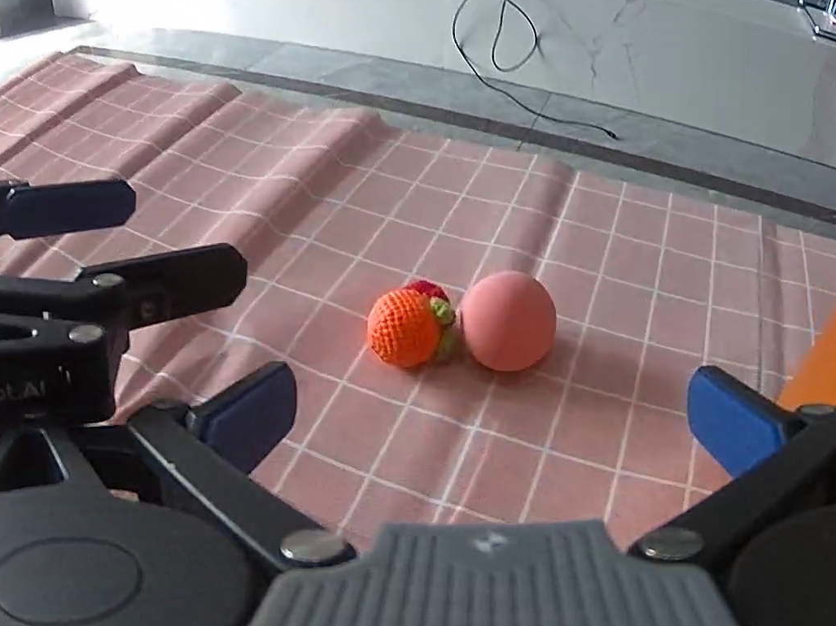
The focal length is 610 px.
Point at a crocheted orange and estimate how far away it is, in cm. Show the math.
Location: (411, 321)
Opposite edges: (368, 344), (451, 308)
Apparent size = sqrt((451 - 368)^2 + (344 - 308)^2) = 90 px
True size: about 4.9 cm
Distance = focal length * true size / apparent size = 610 * 4.9 / 90 = 33.2 cm
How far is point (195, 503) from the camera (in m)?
0.06
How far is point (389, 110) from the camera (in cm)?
138.6
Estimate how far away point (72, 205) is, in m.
0.18
